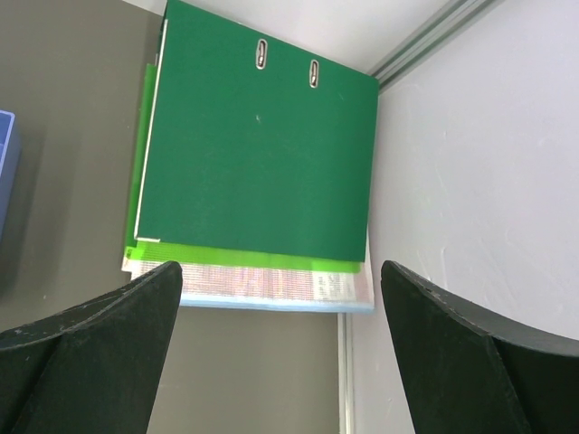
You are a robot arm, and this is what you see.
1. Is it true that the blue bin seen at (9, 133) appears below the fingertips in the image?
no
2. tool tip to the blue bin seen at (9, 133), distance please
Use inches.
11.6
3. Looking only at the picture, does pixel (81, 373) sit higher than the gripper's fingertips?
no
